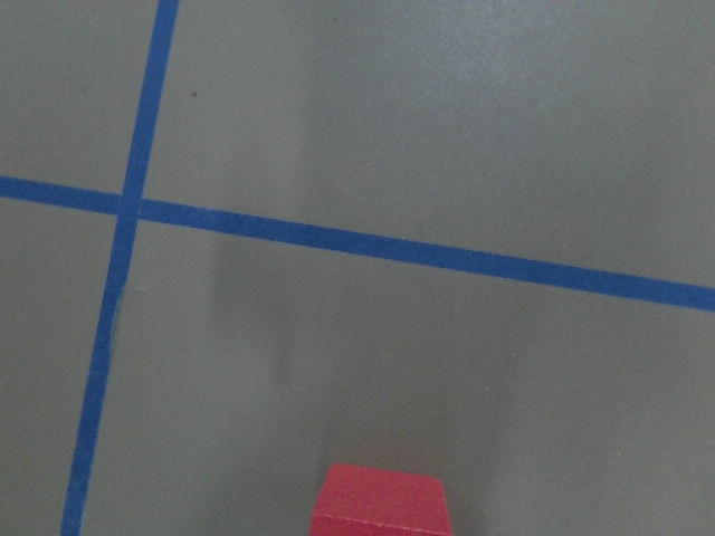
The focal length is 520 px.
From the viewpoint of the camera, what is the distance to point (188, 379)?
23.7 centimetres

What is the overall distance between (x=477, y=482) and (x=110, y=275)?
0.632ft

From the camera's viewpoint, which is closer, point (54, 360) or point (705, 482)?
point (705, 482)

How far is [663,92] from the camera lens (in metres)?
0.22

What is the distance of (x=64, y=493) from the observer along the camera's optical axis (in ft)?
0.79

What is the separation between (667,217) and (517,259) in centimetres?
6.7

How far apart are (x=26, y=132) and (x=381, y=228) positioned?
176 millimetres

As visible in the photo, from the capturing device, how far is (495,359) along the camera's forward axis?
0.748 feet

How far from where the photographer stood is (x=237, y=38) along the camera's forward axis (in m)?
0.24

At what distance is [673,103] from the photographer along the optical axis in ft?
0.73

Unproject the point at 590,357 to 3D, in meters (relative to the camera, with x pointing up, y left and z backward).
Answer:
(-0.040, -0.102, -0.225)

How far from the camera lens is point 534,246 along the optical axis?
0.23 metres

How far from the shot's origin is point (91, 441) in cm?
24.0

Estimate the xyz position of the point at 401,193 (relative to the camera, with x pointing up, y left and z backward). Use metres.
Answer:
(0.033, -0.020, -0.232)

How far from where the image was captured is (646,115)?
224 millimetres

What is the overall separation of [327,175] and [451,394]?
11.3cm

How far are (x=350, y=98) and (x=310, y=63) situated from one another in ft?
0.08

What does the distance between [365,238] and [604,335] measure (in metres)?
0.11

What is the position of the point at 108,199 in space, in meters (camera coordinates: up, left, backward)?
(0.031, 0.117, -0.242)
